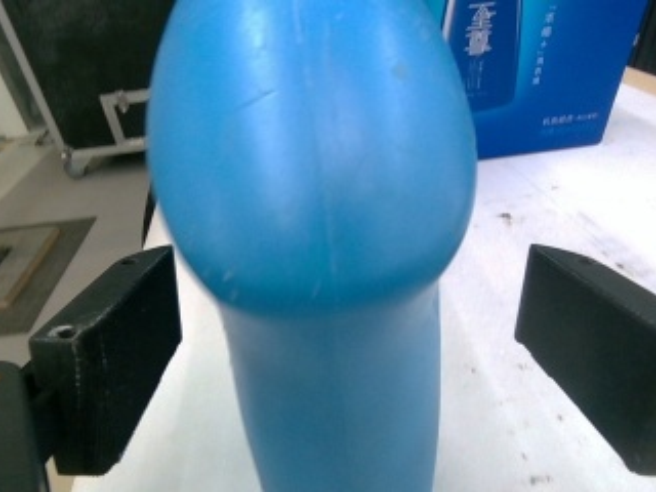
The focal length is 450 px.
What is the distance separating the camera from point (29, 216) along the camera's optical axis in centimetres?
174.8

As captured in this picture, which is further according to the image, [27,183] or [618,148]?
[27,183]

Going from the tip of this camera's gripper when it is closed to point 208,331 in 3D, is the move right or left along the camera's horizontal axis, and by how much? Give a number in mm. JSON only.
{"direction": "left", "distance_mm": 70}

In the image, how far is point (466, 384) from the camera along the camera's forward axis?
20.6cm

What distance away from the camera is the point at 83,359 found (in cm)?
6.3

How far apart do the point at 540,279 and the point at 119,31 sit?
1944mm

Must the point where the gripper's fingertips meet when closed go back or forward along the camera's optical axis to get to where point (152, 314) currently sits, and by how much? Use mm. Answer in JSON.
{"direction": "back", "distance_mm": 28}

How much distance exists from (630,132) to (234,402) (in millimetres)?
408

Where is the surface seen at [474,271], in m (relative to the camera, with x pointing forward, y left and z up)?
(0.269, -0.087, -0.015)

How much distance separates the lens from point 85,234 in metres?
1.60

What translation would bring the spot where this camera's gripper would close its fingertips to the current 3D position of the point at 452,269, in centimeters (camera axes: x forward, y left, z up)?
(15.9, -7.1, -0.8)

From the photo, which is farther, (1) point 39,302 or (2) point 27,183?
(2) point 27,183

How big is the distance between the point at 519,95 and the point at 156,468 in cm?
34.9

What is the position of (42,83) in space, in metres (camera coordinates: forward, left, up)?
(1.702, 1.134, 0.647)

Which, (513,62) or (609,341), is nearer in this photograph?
(609,341)

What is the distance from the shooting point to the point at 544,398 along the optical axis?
0.20m

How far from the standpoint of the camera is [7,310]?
1287 millimetres

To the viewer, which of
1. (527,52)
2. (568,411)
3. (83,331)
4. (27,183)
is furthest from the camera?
(27,183)

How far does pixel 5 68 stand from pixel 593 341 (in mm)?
2905

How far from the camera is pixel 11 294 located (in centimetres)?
133.7

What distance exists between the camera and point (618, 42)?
0.34 metres

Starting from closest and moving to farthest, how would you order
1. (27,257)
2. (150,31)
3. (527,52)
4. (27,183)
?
(527,52) < (27,257) < (150,31) < (27,183)

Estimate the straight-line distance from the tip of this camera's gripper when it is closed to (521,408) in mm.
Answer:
130

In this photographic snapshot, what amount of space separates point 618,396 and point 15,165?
2.72m

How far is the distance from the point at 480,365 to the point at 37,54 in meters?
2.01

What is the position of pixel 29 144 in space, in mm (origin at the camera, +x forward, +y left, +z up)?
(2427, 1688, 575)

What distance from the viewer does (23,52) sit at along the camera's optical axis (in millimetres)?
1631
